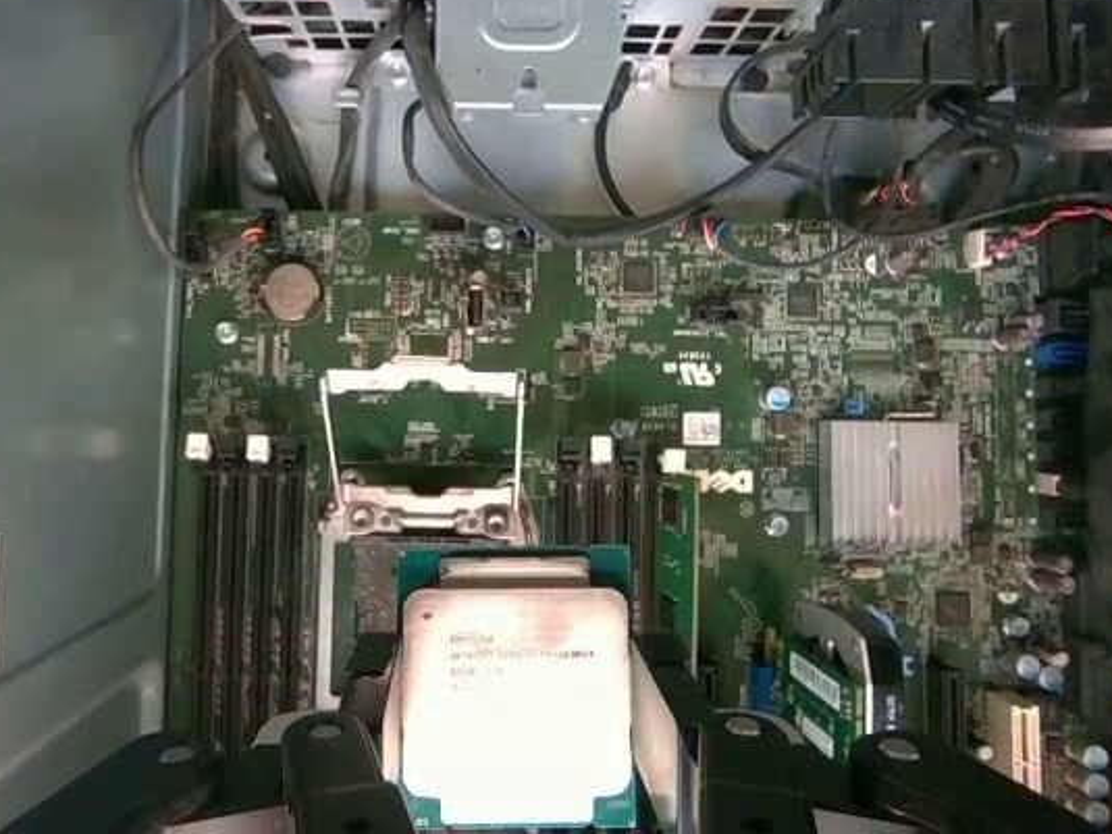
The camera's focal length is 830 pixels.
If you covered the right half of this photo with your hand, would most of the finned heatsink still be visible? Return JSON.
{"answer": "no"}
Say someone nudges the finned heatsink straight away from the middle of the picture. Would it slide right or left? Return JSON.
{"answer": "right"}
